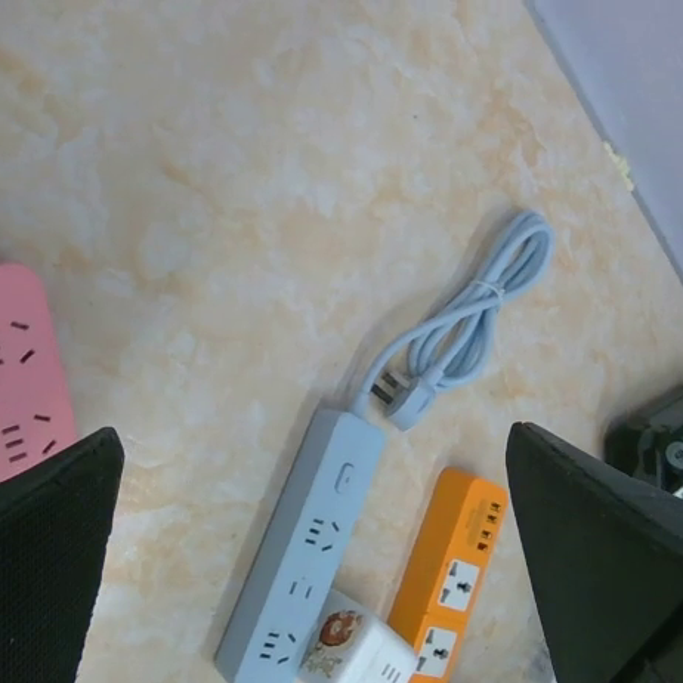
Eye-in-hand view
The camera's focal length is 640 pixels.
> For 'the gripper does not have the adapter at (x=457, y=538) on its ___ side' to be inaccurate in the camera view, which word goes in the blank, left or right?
right
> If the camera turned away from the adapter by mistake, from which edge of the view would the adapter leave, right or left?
right
